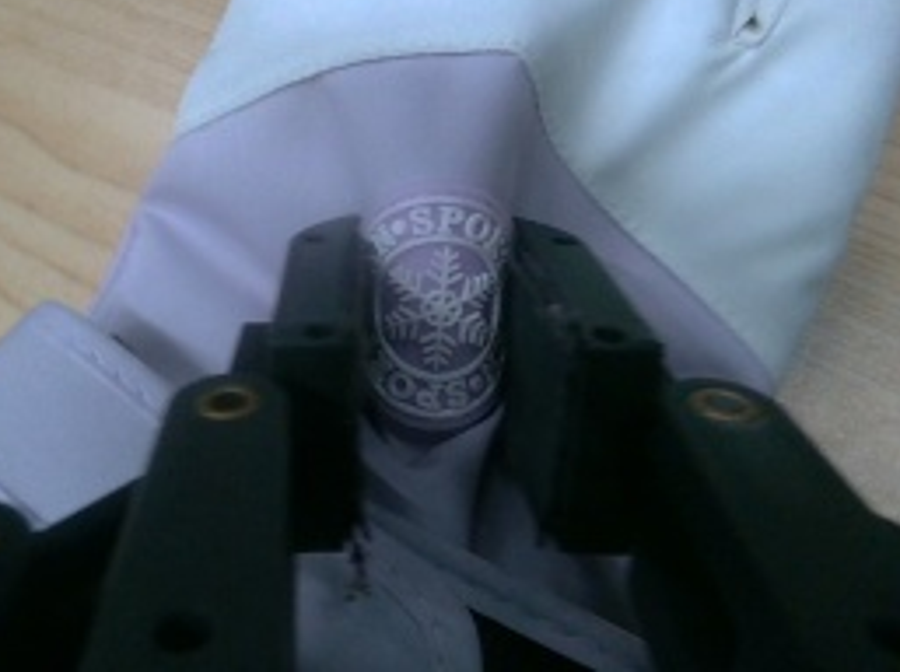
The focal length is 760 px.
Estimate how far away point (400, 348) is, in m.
0.088
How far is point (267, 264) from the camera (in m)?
0.102
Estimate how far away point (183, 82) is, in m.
0.159
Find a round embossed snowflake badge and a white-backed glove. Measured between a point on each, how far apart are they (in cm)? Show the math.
Round embossed snowflake badge: at (435, 236), depth ≈ 8.7 cm
White-backed glove: at (572, 33), depth ≈ 9.0 cm
Gap across the image ≈ 2.9 cm
Depth gap = 9.0 − 8.7 = 0.3 cm
Total distance = √(gap across the image² + depth gap²) = √(2.9² + 0.3²) = 2.9 cm
